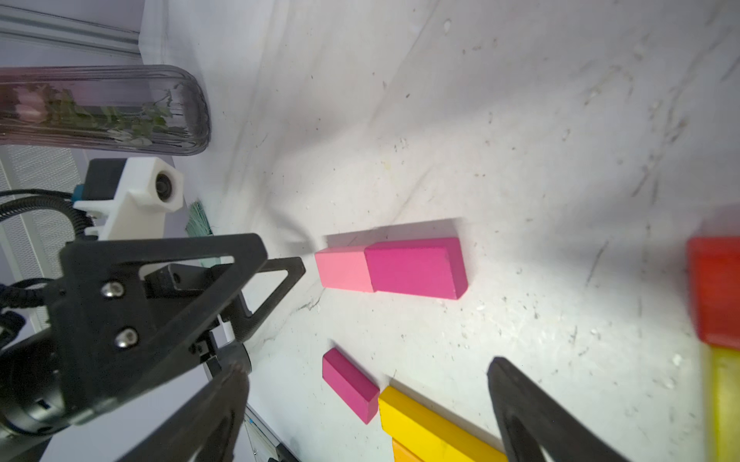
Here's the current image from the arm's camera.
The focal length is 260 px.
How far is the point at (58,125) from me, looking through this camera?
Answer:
25.6 centimetres or so.
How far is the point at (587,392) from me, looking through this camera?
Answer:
11.8 centimetres or so.
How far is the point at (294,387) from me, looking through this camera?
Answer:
36.1 centimetres or so.
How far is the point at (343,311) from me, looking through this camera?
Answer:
23.2 centimetres or so.
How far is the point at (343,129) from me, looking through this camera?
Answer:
18.1 centimetres or so.
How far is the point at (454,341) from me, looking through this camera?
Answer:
16.1 centimetres or so.
